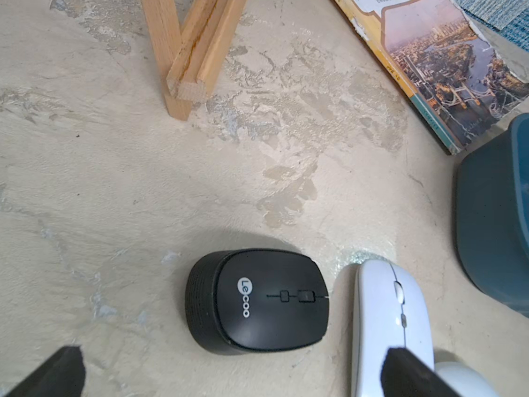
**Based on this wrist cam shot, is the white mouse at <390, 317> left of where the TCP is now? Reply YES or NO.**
NO

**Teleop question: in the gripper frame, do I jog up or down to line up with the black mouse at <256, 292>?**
Down

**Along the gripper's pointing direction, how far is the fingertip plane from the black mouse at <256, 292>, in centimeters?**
7.5 centimeters

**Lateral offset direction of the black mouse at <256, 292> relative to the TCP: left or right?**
Right

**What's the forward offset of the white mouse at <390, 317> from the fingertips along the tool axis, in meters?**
0.087 meters

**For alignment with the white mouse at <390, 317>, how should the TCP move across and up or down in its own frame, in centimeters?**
Right: 10.2 centimeters, down: 8.2 centimeters

